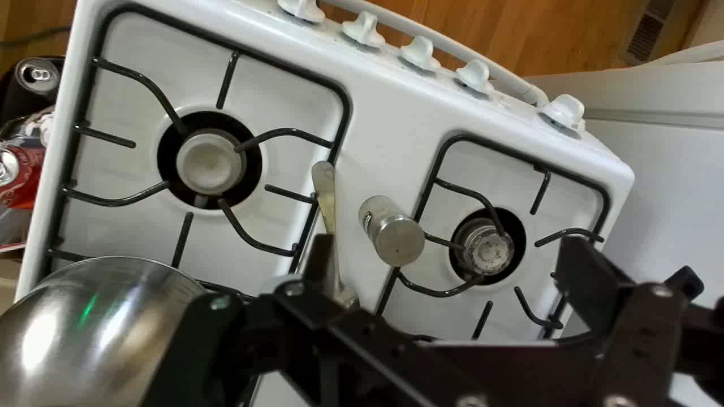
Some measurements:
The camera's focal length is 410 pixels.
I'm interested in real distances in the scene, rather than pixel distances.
the point at [357, 151] → the point at [435, 92] length: 10 centimeters
the point at [125, 217] range from camera: 41 centimeters
the point at [6, 342] distance to camera: 30 centimeters
the point at [91, 268] camera depth: 36 centimeters
range the point at [125, 217] to the point at [6, 342]: 15 centimeters
the point at [435, 92] camera depth: 43 centimeters
distance between the point at [91, 268] and the point at [134, 33]: 21 centimeters
lens-to-point at [134, 33] distance: 37 centimeters
